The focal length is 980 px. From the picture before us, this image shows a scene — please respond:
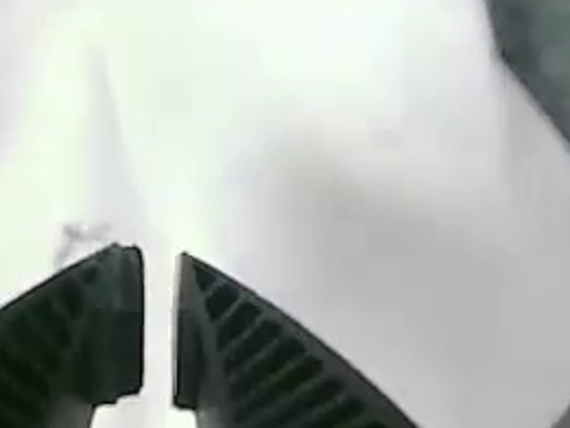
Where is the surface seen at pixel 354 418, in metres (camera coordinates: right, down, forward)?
(0.007, 0.020, 0.102)

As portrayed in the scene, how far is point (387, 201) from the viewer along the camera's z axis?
206mm

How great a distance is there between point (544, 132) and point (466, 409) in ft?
0.204

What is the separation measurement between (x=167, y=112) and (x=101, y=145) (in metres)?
0.014

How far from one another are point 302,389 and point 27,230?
100mm

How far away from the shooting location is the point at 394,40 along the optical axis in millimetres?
201

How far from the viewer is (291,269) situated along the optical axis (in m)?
0.199

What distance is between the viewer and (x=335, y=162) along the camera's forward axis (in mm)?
201

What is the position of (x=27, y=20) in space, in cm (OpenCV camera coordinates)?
(-5.0, -3.8, 18.6)

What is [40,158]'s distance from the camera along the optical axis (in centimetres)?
19.0

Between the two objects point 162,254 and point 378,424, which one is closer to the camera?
point 378,424

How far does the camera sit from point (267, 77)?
0.196m

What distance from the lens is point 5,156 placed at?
191 millimetres

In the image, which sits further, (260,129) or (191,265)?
(260,129)

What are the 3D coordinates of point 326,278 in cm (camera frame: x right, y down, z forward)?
(0.8, 1.3, 20.2)

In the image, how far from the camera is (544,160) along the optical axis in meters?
0.213

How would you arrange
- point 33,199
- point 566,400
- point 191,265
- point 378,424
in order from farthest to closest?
point 566,400
point 33,199
point 191,265
point 378,424

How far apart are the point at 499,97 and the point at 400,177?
0.087ft

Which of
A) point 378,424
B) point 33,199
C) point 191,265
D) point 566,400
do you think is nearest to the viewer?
point 378,424

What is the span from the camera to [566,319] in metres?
0.223

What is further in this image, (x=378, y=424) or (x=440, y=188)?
(x=440, y=188)

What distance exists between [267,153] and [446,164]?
0.131 ft

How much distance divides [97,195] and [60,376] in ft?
0.282
